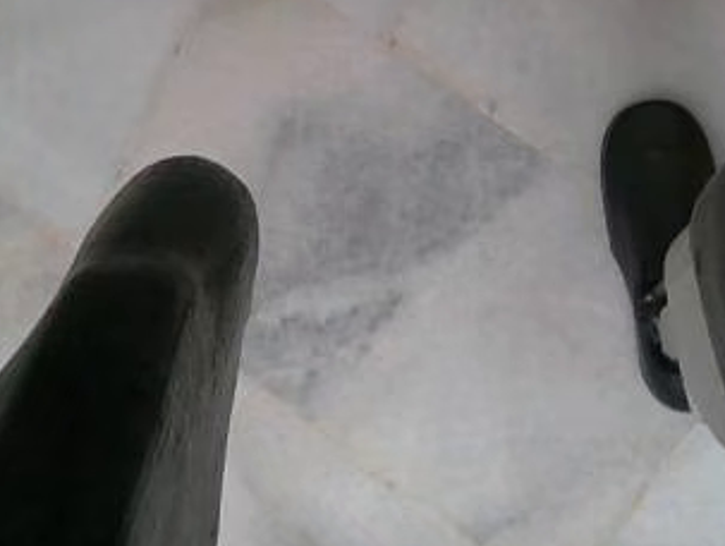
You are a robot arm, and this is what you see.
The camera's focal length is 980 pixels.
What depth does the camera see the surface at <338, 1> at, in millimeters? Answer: 613
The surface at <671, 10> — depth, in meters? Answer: 0.578
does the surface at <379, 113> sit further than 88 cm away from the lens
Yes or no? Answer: no
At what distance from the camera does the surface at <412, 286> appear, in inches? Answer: 25.3
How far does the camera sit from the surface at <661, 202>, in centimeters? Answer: 56.3
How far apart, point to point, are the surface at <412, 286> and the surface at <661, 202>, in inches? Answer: 6.7
